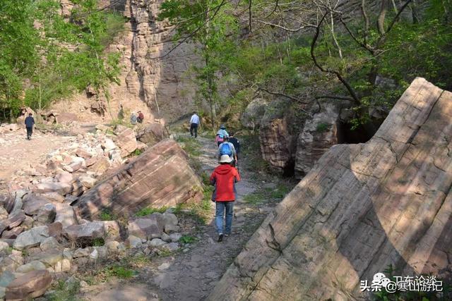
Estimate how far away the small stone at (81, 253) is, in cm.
497.7
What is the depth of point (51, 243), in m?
5.301
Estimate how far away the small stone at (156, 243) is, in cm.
549.2
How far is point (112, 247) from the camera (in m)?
5.227
